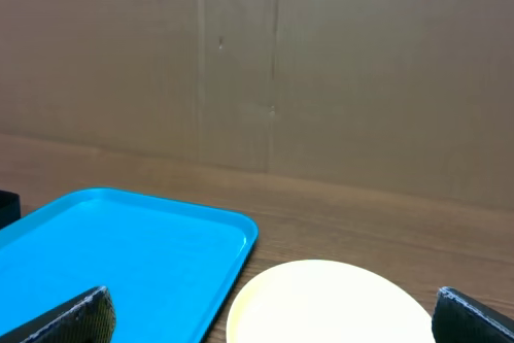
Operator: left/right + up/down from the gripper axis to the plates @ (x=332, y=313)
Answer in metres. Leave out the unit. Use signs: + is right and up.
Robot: (0.06, -0.18)
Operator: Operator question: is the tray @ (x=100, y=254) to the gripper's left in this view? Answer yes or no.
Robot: yes
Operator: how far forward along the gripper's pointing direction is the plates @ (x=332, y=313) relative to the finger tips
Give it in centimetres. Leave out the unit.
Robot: 17
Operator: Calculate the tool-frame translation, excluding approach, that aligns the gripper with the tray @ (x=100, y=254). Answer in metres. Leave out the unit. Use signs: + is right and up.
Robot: (-0.21, -0.17)
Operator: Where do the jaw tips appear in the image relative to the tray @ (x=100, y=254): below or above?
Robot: below
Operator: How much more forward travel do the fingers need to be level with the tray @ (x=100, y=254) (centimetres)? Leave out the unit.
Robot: 25
